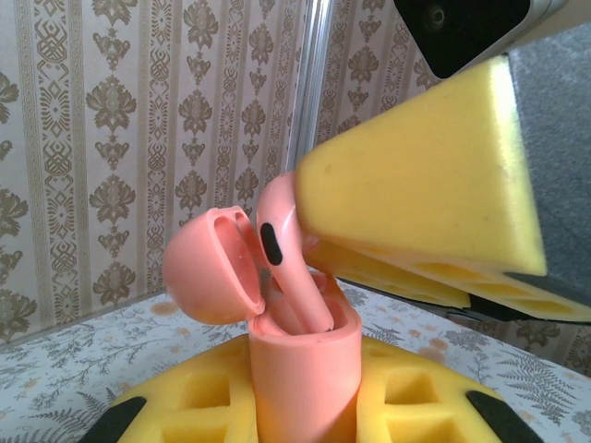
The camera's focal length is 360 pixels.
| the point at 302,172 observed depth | 65 mm |
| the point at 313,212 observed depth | 63 mm |
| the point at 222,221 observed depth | 75 mm |
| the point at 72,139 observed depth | 461 mm |
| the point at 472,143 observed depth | 52 mm |
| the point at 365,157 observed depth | 59 mm |
